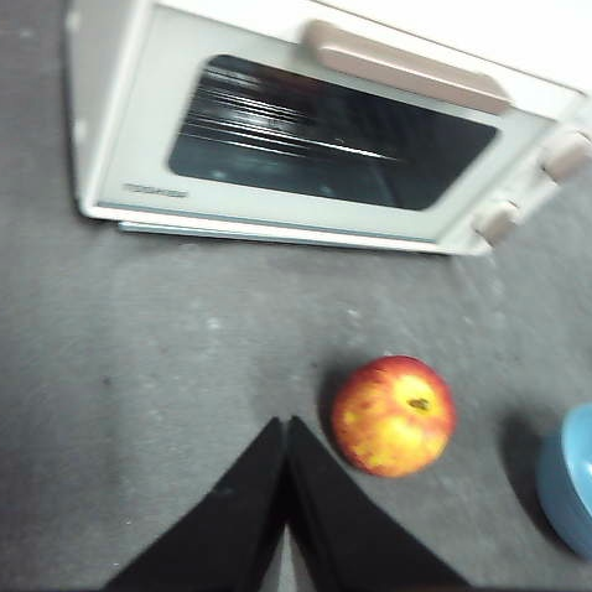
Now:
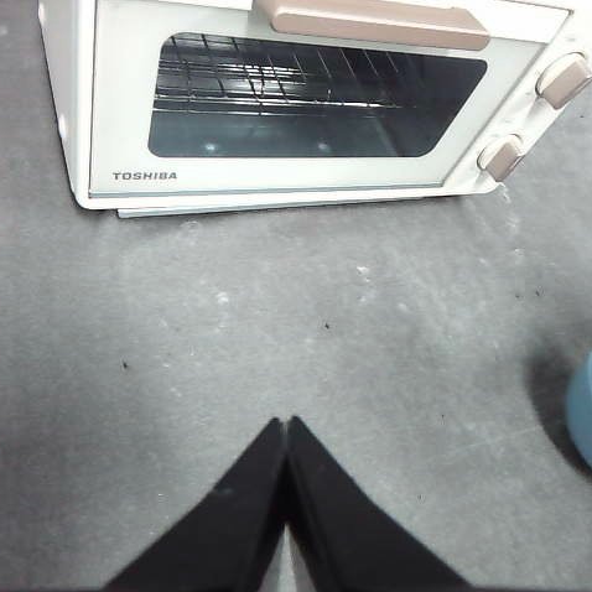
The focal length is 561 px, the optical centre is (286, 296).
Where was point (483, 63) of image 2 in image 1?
[493, 130]
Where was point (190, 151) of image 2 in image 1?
[203, 174]
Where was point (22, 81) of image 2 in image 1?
[35, 83]
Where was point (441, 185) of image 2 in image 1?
[435, 241]
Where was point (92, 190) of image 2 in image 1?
[101, 197]
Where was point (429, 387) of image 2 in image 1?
hidden
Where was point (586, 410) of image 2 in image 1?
[562, 479]
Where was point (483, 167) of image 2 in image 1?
[477, 230]
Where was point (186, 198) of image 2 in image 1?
[190, 220]
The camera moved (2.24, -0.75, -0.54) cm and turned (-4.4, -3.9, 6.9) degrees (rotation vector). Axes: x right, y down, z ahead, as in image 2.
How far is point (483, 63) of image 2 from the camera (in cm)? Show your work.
Same point in image 1: (493, 130)
Lens distortion: small
Without the rotation = (493, 130) rotated by (4.4, 3.9, -6.9) degrees = (519, 49)
Disparity in x = 519 - 483 = 36 px
Pixels from centre = 519 - 286 = 233 px
Depth = (focal length * move right - pixels from centre * move ahead) / disparity = (561 * 2.24 - 233 * (-0.54)) / 36 = (1256.64 - (-125.82)) / 36 = 1382.46 / 36 = 38.4 cm
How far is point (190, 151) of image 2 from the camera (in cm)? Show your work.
Same point in image 1: (203, 174)
Lens distortion: small
Without the rotation = (203, 174) rotated by (4.4, 3.9, -6.9) degrees = (224, 138)
Disparity in x = 224 - 190 = 34 px
Pixels from centre = 224 - 286 = -62 px
Depth = (focal length * move right - pixels from centre * move ahead) / disparity = (561 * 2.24 - (-62) * (-0.54)) / 34 = (1256.64 - 33.48) / 34 = 1223.16 / 34 = 36.0 cm
